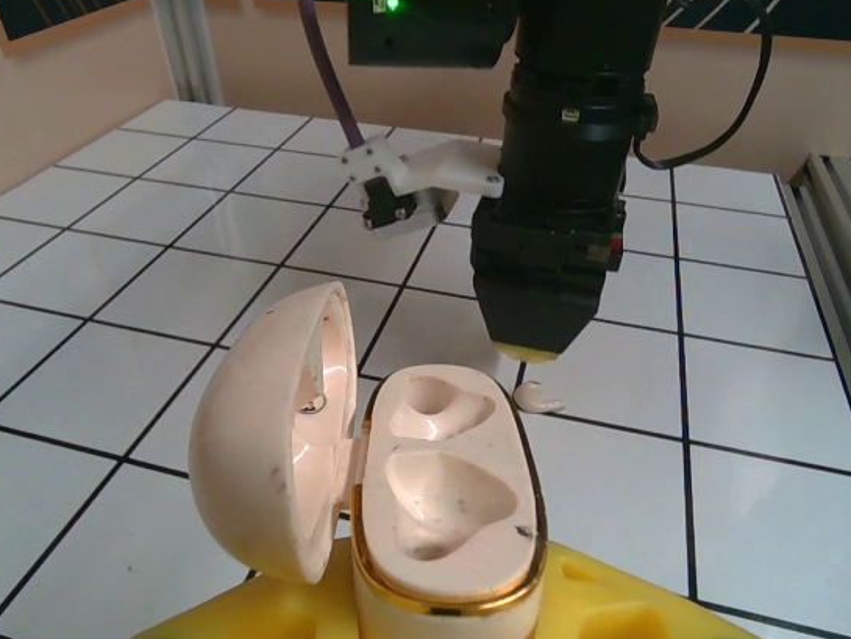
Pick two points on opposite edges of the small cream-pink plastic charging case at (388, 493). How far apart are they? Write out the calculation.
Actual size: about 4.6 cm
Edge pixels: (238, 343), (532, 637)
Apparent size = sqrt((532 - 238)^2 + (637 - 343)^2) = 416 px
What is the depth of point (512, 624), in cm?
6.3
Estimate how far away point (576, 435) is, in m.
0.355
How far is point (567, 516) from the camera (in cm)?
31.4
